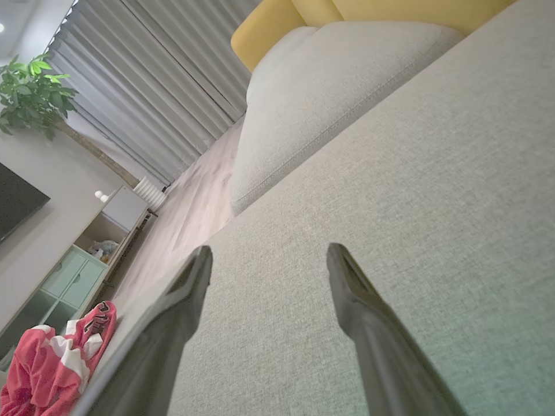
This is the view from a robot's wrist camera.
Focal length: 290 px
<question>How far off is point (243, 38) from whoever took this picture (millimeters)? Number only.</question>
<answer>2567</answer>
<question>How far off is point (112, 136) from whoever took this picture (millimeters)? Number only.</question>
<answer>3748</answer>
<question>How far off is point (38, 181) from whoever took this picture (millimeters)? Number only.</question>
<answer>2590</answer>
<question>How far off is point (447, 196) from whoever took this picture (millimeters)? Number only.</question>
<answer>191</answer>
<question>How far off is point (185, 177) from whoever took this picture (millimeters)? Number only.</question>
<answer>3515</answer>
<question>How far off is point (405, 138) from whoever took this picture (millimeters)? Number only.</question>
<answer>268</answer>
